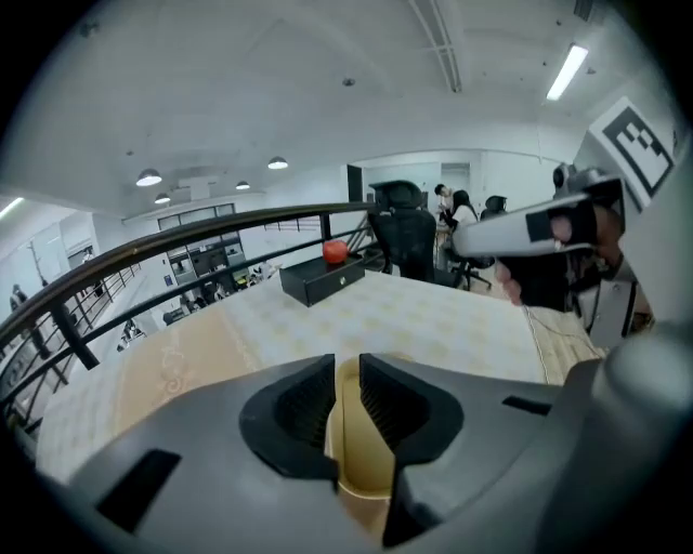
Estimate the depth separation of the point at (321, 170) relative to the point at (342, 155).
Approximately 0.82 metres.
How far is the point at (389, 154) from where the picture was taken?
Depth: 3.26 metres.
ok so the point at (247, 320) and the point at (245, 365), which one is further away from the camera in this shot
I think the point at (247, 320).
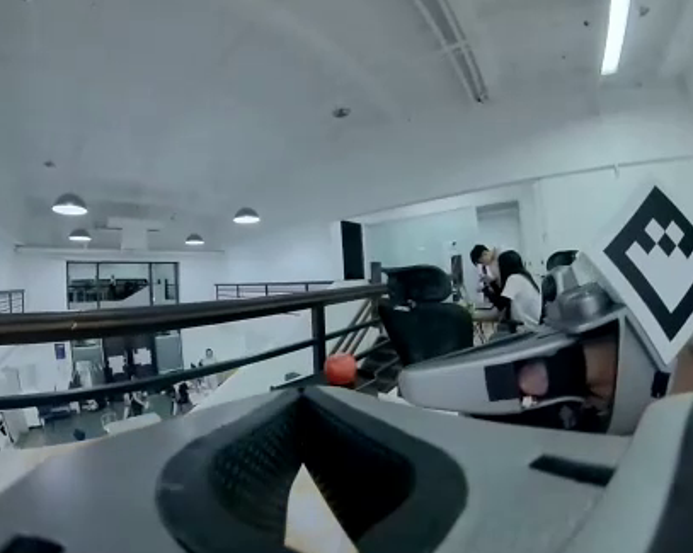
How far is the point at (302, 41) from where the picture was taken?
Depth: 2.19 metres.
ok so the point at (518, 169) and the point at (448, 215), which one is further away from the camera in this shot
I think the point at (448, 215).
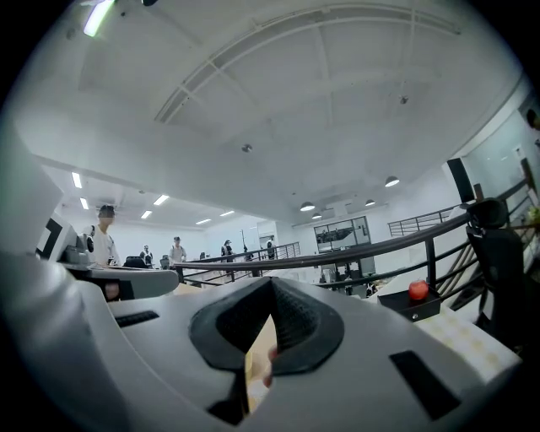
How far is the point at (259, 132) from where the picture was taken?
Depth: 2.67 metres.
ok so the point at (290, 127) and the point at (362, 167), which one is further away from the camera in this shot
I think the point at (362, 167).
